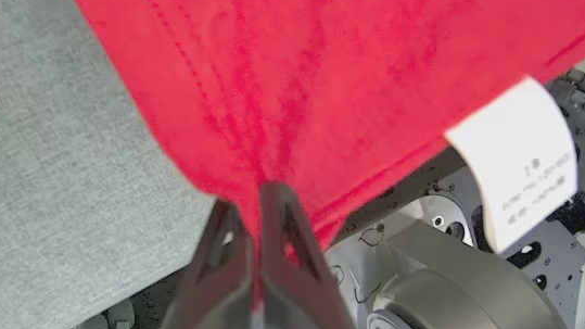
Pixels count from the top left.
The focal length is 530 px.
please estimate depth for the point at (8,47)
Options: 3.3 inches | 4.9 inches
4.9 inches
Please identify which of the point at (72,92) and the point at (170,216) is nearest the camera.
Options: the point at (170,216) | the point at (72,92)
the point at (72,92)
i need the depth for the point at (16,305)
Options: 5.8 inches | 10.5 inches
5.8 inches
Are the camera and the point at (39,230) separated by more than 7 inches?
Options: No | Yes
No
